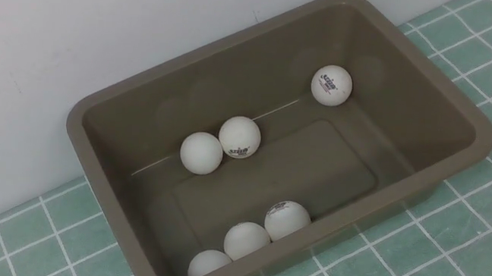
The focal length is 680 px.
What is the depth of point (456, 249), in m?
0.587
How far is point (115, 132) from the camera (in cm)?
63.2
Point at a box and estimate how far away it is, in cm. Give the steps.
Pixel: (409, 103)
Opposite edges: (107, 218), (432, 62)
Size in pixels = sqrt((432 - 107)^2 + (218 - 62)^2) = 361 px
Real size ≈ 30.9 cm
Depth = focal length * real size / size in pixels = 680 * 30.9 / 361 = 58.2 cm
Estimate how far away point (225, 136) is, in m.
0.648
